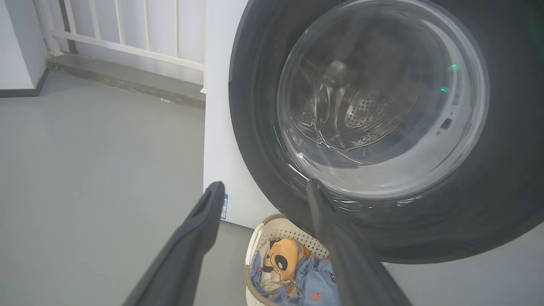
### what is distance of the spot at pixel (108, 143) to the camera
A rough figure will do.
86 centimetres.

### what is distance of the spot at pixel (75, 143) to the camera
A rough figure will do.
82 centimetres.

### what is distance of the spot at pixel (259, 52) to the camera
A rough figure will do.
36 centimetres.

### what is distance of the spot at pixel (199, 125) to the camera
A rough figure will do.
112 centimetres.

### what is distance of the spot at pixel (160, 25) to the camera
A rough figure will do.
114 centimetres.

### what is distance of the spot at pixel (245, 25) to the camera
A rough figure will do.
33 centimetres.

